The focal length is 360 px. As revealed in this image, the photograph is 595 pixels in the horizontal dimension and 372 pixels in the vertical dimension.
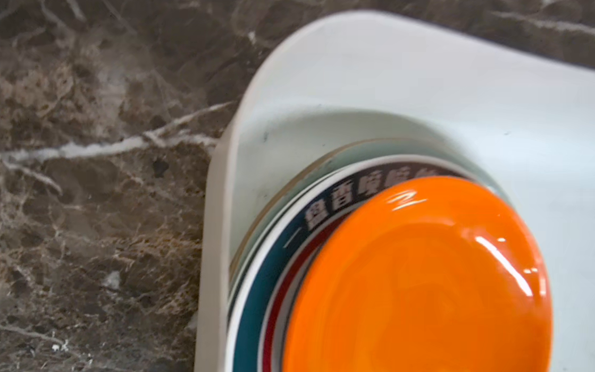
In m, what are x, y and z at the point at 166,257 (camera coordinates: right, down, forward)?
(-0.065, 0.033, 0.167)

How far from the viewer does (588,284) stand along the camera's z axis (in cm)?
28.4

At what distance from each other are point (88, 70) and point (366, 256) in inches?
5.90

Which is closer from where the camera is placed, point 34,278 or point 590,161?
point 34,278

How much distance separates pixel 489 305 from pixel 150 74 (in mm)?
202

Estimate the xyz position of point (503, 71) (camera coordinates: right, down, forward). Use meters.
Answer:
(0.079, -0.041, 0.162)

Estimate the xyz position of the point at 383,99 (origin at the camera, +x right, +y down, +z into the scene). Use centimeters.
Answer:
(4.1, -4.0, 19.6)

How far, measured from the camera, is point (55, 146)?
0.15m

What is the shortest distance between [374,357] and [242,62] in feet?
0.49

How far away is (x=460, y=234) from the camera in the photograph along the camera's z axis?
7.37 inches

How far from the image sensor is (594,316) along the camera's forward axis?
28.5 centimetres

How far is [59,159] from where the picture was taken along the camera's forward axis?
0.15m

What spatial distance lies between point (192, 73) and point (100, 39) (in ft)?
0.15

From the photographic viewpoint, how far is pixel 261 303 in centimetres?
14.6

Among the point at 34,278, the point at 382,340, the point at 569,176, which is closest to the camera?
the point at 34,278

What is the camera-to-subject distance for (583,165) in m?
0.28

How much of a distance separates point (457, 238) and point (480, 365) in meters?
0.07

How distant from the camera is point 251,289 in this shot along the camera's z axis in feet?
0.47

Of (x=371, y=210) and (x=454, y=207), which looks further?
(x=454, y=207)

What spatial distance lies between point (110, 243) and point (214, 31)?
11.1cm

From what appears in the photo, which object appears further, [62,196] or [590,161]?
[590,161]

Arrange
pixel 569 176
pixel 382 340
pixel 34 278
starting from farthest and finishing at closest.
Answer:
1. pixel 569 176
2. pixel 382 340
3. pixel 34 278

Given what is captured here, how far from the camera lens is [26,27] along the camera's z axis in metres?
0.15
